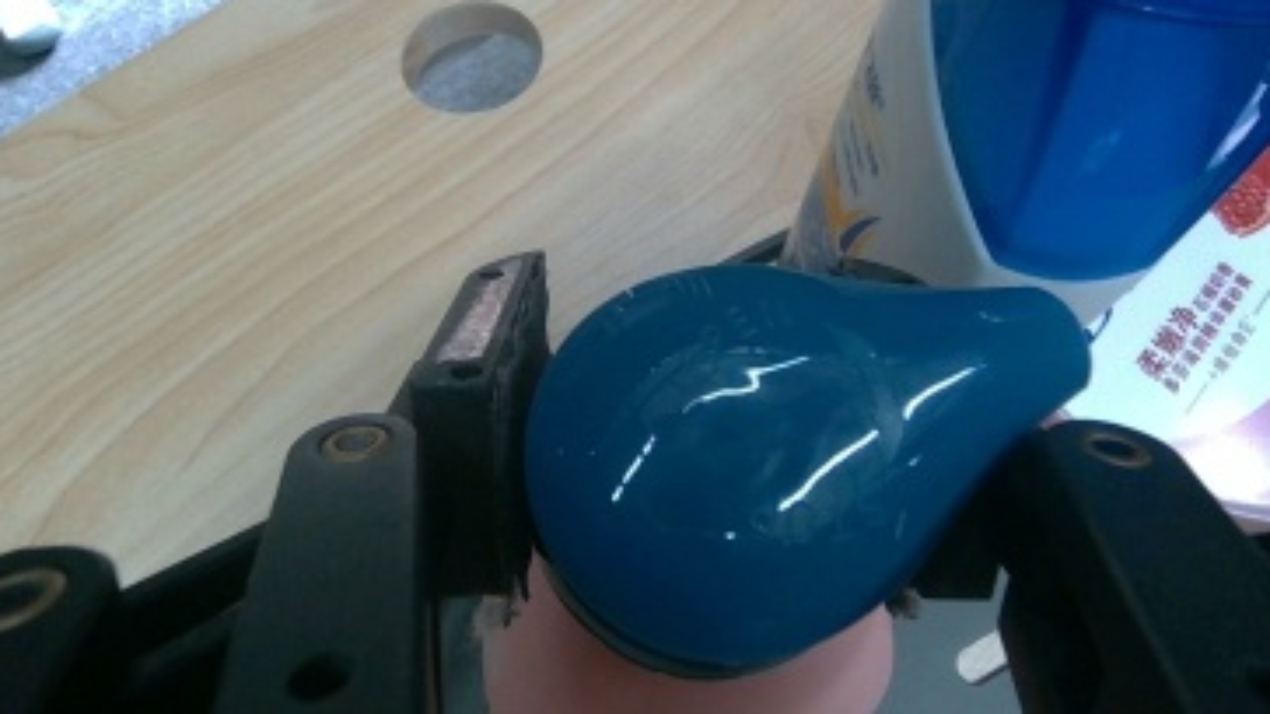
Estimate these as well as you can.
Where would the bottle at (x=1121, y=19) land, top or bottom, once the image is given a quarter-turn counterclockwise?
Top.
Which should a helper touch first if told to work through the objects from right to left in this photo, the glossy teal cap at (x=781, y=407) or the bottle at (x=1121, y=19)?
The bottle.
